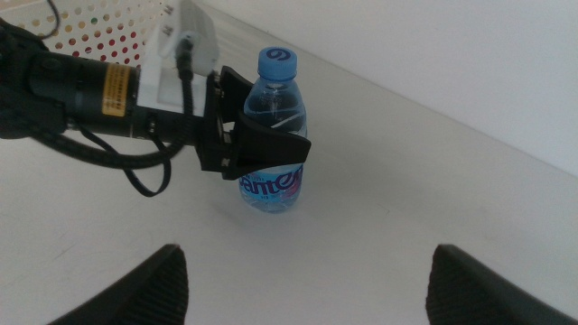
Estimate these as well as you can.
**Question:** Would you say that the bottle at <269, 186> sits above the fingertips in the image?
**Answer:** yes

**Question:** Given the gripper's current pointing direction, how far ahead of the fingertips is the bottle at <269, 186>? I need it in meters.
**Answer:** 0.248 meters

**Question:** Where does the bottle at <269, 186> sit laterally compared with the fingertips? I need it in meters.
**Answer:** left 0.026 meters

